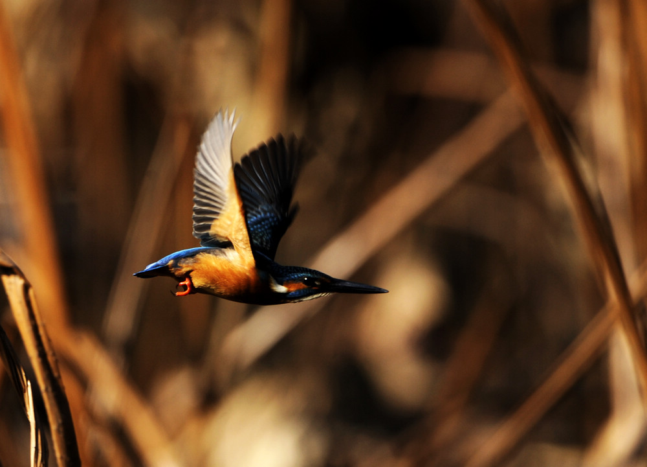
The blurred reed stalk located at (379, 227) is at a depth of eight hundred one millimetres.
